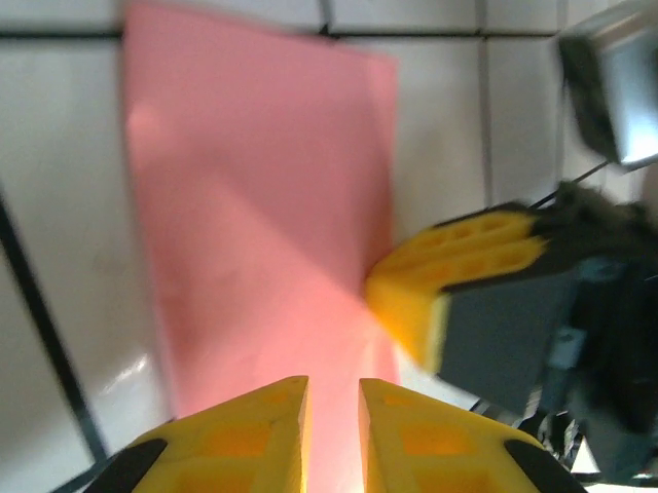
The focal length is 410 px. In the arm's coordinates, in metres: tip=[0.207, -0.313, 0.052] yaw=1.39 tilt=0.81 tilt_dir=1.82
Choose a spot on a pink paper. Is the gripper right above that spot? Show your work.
Pink paper: at (261, 127)
Where the gripper would land: (235, 344)
Offset right in the image ≈ 0.010 m
Offset up in the image ≈ 0.065 m
Image right, in the arm's axes = (cos(yaw), sin(yaw)) = (cos(1.39), sin(1.39)) = (0.180, 0.984)
Image up, in the arm's axes = (-sin(yaw), cos(yaw)) = (-0.984, 0.180)
Move = offset right × image right + offset up × image up = 0.010 × (0.180, 0.984) + 0.065 × (-0.984, 0.180) = (-0.062, 0.022) m
Target = tip + move = (0.207, -0.313) + (-0.062, 0.022) = (0.145, -0.291) m
Distance to move = √((-0.062)² + 0.022²) = 0.066 m
Lined up (within 0.02 m)? 0.066 ≥ 0.02, so no
